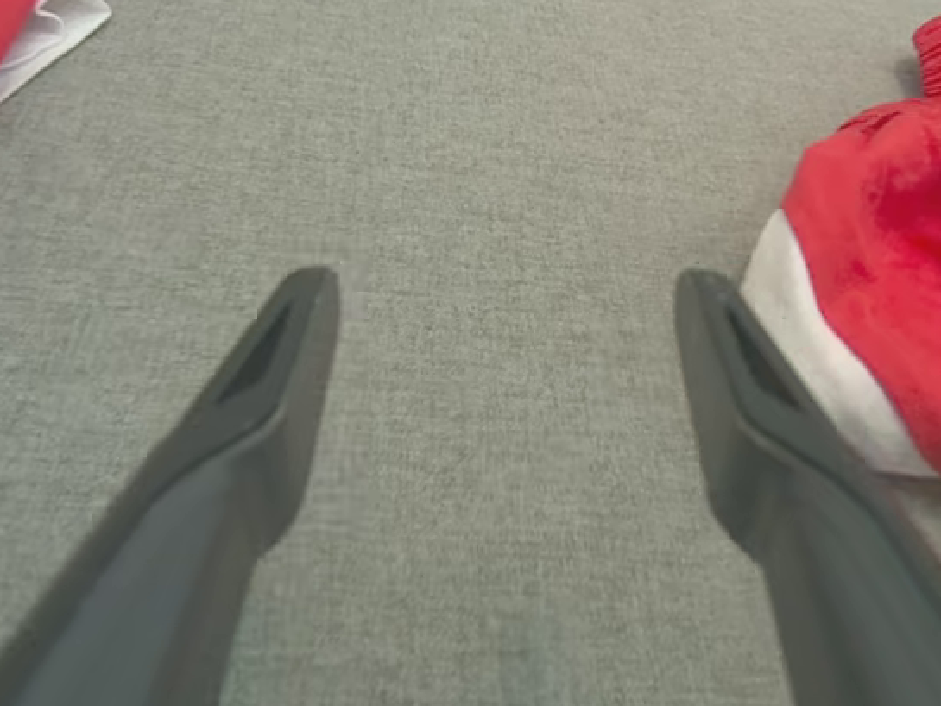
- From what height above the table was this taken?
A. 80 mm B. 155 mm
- B
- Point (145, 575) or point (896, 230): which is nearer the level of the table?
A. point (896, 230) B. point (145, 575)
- A
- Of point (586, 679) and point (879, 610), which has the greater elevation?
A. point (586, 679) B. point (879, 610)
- B
